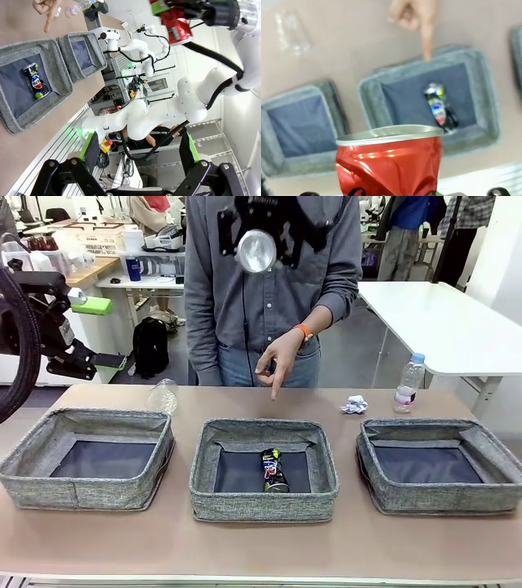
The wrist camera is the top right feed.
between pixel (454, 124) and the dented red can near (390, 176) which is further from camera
Pixel (454, 124) is further.
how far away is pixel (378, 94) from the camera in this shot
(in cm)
Its depth is about 54.8 centimetres.
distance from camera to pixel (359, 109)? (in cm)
57.5 centimetres from the camera.
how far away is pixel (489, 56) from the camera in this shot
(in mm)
About 502 millimetres from the camera.
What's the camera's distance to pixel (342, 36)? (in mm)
Looks like 543 millimetres.
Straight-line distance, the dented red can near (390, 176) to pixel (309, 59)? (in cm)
The distance is about 53.3 centimetres.
